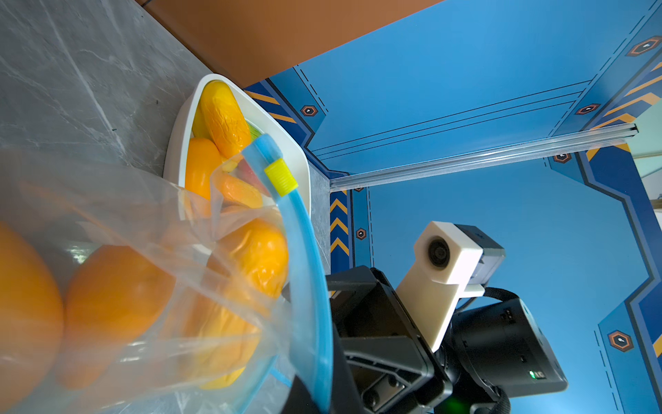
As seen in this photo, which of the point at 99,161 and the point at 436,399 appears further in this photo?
the point at 99,161

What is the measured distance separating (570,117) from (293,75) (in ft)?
2.523

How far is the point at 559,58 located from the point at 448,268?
0.615m

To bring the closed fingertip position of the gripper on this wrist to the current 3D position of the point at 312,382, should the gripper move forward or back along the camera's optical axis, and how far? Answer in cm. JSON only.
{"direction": "back", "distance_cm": 3.2}

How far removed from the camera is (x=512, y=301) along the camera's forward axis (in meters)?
0.190

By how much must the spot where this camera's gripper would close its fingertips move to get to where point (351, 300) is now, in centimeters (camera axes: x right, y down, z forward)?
(2.3, 2.7, 10.2)

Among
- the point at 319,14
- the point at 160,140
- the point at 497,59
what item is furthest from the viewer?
the point at 497,59

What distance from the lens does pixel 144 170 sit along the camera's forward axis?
0.330 metres

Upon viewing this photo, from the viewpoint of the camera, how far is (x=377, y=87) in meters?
0.553

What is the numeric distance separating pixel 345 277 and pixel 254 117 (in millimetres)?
400

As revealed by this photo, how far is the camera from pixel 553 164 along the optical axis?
2.459 feet

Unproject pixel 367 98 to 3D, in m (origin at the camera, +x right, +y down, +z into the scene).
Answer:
(0.110, -0.249, 0.585)

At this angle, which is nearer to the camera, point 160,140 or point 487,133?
point 160,140

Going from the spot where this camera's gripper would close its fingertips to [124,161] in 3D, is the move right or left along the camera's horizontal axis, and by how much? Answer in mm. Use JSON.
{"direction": "left", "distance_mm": 269}

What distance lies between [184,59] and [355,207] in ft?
2.490

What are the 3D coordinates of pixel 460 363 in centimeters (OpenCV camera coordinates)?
(11.8, 13.0, 20.0)

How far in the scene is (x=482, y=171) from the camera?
2.744 feet

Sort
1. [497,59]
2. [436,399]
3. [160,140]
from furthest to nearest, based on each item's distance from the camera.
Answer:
[497,59], [160,140], [436,399]

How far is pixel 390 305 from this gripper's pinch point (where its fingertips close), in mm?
101

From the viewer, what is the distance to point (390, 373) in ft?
0.474

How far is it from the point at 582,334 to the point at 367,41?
90.6 cm

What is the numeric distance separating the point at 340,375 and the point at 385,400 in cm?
11.7

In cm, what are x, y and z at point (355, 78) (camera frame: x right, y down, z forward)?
(7.1, -26.5, 52.4)

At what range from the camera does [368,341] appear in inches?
5.65

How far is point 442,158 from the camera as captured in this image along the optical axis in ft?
2.847

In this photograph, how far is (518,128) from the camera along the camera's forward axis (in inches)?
27.39
